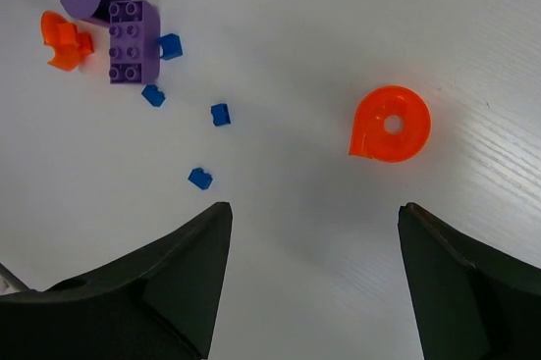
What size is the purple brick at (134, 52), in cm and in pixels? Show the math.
Physical size ≈ 6.0 cm
Endpoints: (134, 0), (134, 82)
Apparent size = 82 − 0 = 82 px
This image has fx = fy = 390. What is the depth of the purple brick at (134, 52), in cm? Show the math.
Distance = focal length × physical size ÷ apparent size = 390 × 6.0 ÷ 82 = 28.5 cm
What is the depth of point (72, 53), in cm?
30.3
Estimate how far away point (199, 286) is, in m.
0.11
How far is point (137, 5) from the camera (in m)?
0.29
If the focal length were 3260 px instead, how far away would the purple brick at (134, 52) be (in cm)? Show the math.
Distance = focal length × physical size ÷ apparent size = 3260 × 6.0 ÷ 82 = 238.5 cm
